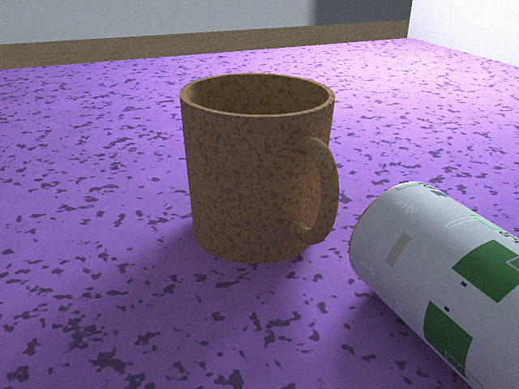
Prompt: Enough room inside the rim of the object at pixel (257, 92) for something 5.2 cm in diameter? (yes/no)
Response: Yes

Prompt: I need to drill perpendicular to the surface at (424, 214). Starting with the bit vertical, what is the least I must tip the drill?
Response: 20 degrees

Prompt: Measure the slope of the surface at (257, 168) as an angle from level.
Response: 87 degrees

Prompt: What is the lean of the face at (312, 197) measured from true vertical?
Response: 4 degrees

